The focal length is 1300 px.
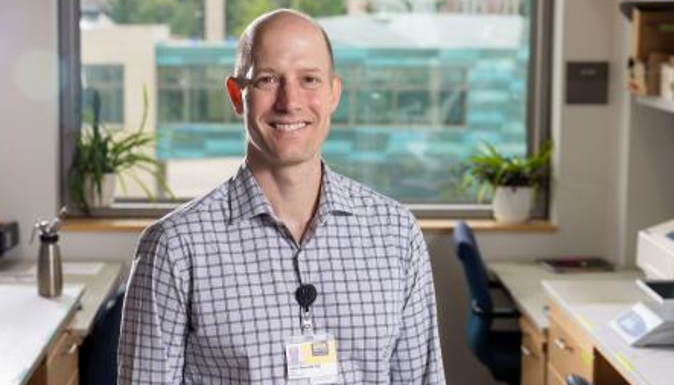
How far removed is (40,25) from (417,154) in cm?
163

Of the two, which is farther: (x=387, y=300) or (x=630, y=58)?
(x=630, y=58)

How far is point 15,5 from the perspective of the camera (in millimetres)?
4986

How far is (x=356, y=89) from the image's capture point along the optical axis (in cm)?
541

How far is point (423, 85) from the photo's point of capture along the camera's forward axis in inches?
214

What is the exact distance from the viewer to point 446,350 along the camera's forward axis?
208 inches

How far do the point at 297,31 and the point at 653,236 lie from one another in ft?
8.03

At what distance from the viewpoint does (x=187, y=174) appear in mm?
5408

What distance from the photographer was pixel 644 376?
3210 millimetres

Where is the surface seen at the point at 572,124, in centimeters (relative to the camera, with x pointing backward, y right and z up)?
(-518, 93, 27)

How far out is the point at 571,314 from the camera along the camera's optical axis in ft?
12.8

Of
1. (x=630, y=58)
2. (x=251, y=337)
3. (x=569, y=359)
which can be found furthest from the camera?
(x=630, y=58)

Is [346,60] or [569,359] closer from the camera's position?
[569,359]

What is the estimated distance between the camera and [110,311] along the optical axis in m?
4.14

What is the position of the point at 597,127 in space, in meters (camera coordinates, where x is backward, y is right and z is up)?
(-5.18, 1.03, 0.26)

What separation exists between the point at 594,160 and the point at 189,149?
5.41 ft

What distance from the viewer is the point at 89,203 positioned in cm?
518

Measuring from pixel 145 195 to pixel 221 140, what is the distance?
390 mm

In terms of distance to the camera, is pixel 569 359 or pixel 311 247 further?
pixel 569 359

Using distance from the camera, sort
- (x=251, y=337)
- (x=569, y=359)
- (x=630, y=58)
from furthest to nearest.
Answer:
(x=630, y=58), (x=569, y=359), (x=251, y=337)

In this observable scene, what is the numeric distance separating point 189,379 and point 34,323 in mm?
1629

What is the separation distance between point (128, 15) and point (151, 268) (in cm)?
346

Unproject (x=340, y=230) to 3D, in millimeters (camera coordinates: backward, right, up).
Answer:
(-2106, 5, -61)
